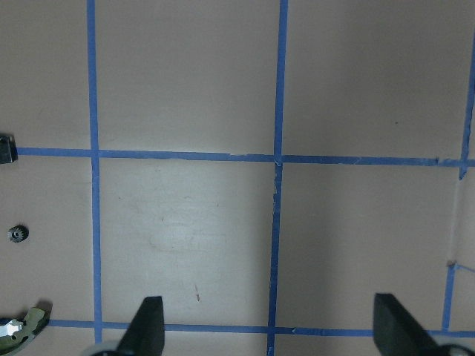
(1) In the left-right direction, how far is the small toothed metal gear from the fingers (inches)?
Solution: Left: 12.1 inches
(2) Along the approach direction, how far is the small toothed metal gear past the fingertips (inches)?
Solution: About 11.5 inches
